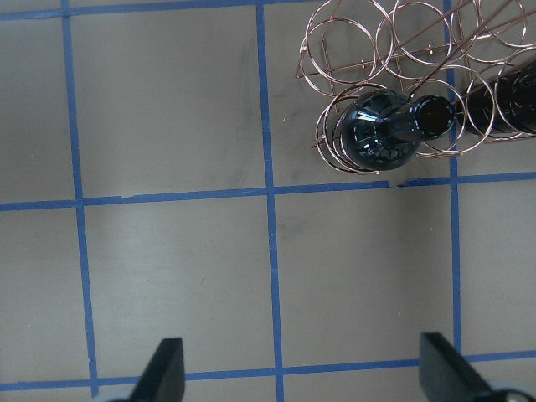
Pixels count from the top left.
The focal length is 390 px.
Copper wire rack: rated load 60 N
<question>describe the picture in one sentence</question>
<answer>A top-down view of a beige tiled surface with blue grout lines, a copper-coloured wire rack holding dark bottles at the upper right, and two dark gripper fingertips at the bottom edge.</answer>
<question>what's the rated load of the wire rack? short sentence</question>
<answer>The wire rack is rated for a load of 60 N.</answer>
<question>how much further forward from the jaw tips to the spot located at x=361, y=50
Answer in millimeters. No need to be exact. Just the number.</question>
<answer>348</answer>
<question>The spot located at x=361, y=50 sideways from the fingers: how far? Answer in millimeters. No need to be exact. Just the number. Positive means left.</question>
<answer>-103</answer>
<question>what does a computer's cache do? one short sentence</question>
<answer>A cache keeps frequently used data close at hand so it can be accessed faster.</answer>
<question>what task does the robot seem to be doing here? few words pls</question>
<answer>Handling bottles in a wire rack</answer>
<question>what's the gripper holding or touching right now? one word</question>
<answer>Nothing</answer>
